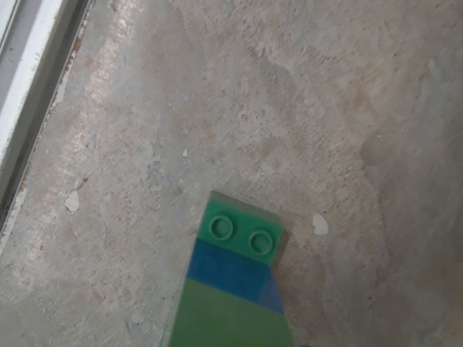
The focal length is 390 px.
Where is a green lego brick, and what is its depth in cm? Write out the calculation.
Pixel: (238, 226)
Edge pixels: (204, 214), (278, 242)
Size in pixels = sqrt((278 - 204)^2 + (242 - 214)^2) = 79 px
True size ≈ 3.2 cm
Distance = focal length * true size / size in pixels = 390 * 3.2 / 79 = 15.8 cm
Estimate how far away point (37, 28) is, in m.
0.167
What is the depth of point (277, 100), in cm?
16.7
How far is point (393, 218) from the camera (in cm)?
16.9
